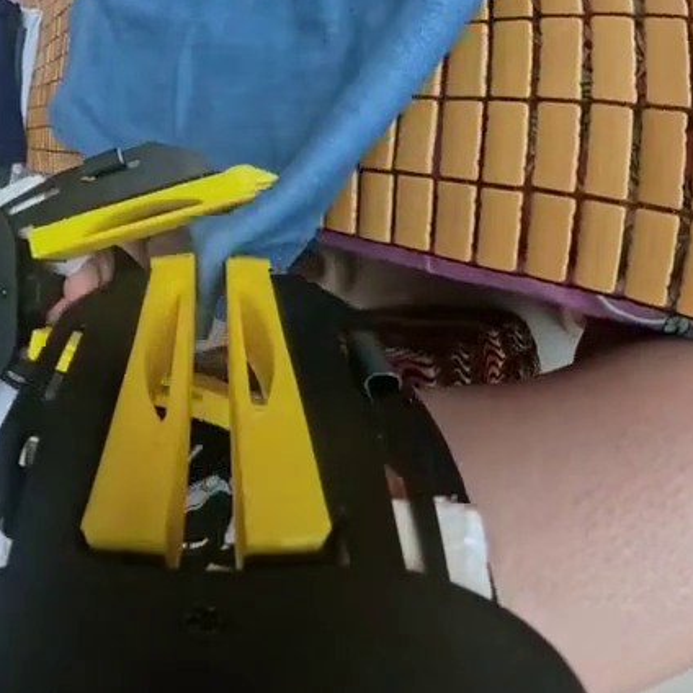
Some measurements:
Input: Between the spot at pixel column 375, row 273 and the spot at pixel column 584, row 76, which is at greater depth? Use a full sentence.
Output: Out of the spot at pixel column 375, row 273 and the spot at pixel column 584, row 76, the one further from the camera is the spot at pixel column 375, row 273.
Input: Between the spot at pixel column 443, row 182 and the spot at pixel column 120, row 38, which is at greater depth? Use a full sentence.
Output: Out of the spot at pixel column 443, row 182 and the spot at pixel column 120, row 38, the one further from the camera is the spot at pixel column 120, row 38.
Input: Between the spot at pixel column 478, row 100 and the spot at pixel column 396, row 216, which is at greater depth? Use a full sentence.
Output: Out of the spot at pixel column 478, row 100 and the spot at pixel column 396, row 216, the one further from the camera is the spot at pixel column 396, row 216.
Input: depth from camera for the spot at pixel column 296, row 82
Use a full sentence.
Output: The depth of the spot at pixel column 296, row 82 is 256 millimeters.
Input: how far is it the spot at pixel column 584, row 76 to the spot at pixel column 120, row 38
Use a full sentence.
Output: Going straight from the spot at pixel column 584, row 76 to the spot at pixel column 120, row 38 covers 449 millimeters.
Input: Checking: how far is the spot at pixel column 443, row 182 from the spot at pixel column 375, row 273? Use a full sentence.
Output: Taking depth into account, the spot at pixel column 443, row 182 and the spot at pixel column 375, row 273 are 671 millimeters apart.
